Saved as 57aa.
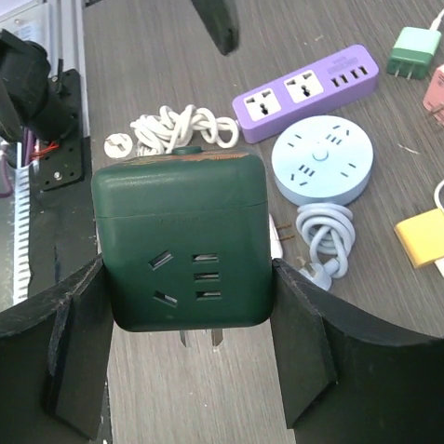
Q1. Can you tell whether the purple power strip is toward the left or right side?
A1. Right.

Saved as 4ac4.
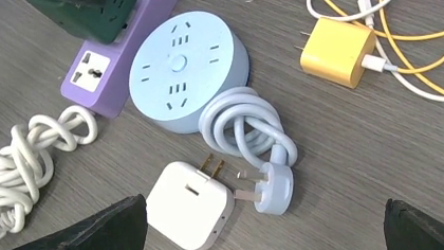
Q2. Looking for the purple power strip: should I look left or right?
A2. Left.

